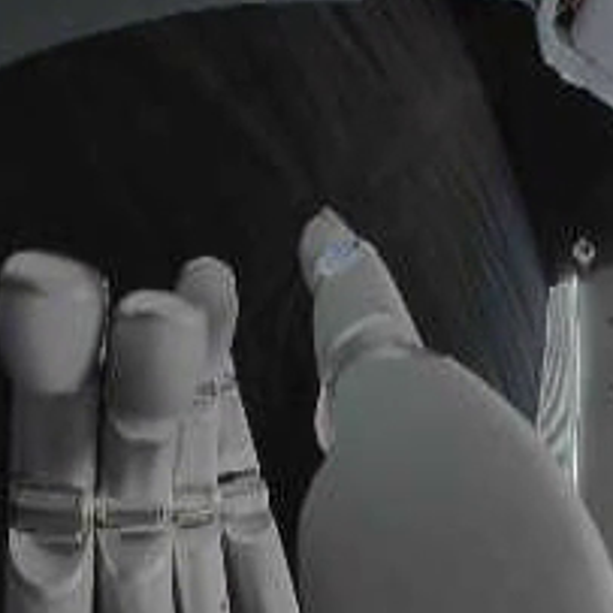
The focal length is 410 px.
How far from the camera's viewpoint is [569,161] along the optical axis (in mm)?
2445

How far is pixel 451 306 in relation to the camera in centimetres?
143.6

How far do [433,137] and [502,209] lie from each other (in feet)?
2.77

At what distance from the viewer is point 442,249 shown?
1.47 m

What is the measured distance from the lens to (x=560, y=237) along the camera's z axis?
8.744ft

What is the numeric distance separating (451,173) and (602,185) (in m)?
1.55

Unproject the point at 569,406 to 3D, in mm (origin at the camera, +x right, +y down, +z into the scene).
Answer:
(1400, 371, 1873)

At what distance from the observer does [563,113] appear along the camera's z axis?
7.725 feet

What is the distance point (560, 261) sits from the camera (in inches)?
107.27

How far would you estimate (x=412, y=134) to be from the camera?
1464 mm

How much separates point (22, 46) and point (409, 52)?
1.68 metres

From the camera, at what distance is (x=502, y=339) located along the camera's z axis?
70.81 inches

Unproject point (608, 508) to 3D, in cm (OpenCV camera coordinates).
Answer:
(126.1, 61.0, 131.5)

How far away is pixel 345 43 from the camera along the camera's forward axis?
1.24m

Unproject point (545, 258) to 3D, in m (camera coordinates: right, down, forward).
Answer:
(1.775, -0.349, 2.776)
